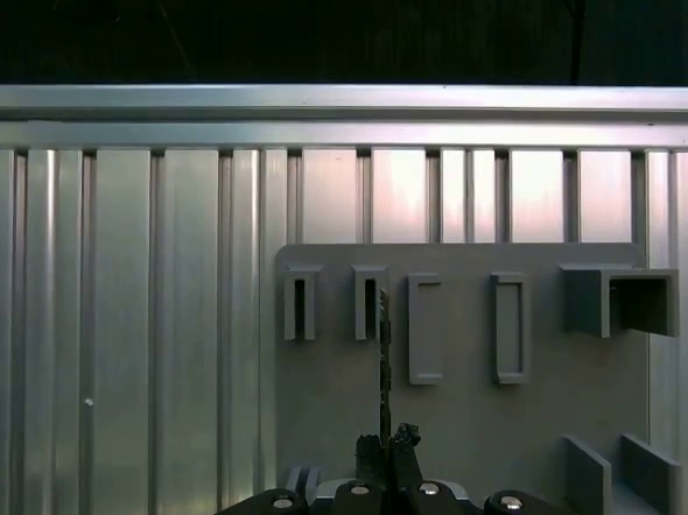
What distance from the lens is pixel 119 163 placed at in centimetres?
26.3

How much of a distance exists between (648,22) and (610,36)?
3.96 inches

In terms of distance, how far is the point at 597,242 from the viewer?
10.04 inches

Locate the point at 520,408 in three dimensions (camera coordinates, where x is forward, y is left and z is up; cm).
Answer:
(25.2, -9.8, -8.3)

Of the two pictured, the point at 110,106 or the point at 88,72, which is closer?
the point at 110,106

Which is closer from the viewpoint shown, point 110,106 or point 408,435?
point 408,435

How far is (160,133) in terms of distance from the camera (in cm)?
26.3

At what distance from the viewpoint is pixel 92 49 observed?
105.5 cm

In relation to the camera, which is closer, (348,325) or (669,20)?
(348,325)

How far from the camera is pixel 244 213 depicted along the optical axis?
262mm

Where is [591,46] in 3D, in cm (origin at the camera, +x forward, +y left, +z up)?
(106.9, -58.4, 49.9)

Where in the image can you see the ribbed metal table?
(123, 325)

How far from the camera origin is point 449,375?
252 mm

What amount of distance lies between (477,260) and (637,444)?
0.13m

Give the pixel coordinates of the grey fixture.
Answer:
(471,430)

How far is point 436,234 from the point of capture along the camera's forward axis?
26.2cm

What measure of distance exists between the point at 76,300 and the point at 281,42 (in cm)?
94.9

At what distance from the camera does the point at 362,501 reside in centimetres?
10.7

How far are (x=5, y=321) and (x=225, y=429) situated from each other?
0.456 feet
